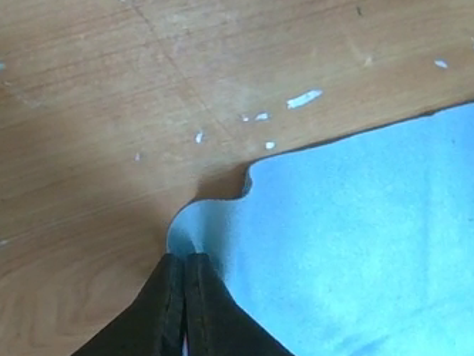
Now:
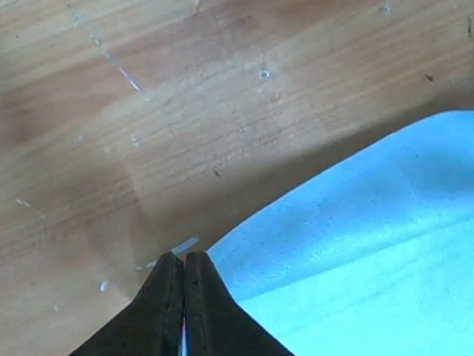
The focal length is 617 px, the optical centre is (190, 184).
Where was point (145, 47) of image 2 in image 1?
out of view
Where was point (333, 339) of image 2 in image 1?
[431, 246]
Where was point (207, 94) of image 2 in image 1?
out of view
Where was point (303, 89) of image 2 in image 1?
out of view
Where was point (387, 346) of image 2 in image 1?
out of view
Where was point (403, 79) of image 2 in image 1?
out of view
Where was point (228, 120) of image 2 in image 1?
out of view
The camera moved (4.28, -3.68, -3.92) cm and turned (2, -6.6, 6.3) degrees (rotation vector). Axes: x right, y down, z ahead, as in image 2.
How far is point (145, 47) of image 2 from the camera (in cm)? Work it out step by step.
Same point in image 1: out of view, so can't triangulate
Depth ≈ 16.0 cm
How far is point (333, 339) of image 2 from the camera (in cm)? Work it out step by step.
Same point in image 1: (431, 246)
Lens distortion: small
With the camera's turn undone = (431, 246) rotated by (-2, 6.6, -6.3) degrees = (525, 239)
Shift in x = 525 - 333 = 192 px
Pixels from centre = 525 - 190 = 335 px
Depth = (focal length × move right - pixels from centre × move ahead) / shift = (617 × 4.28 - 335 × (-3.92)) / 192 = (2640.76 - (-1313.2)) / 192 = 3953.96 / 192 = 20.6 cm
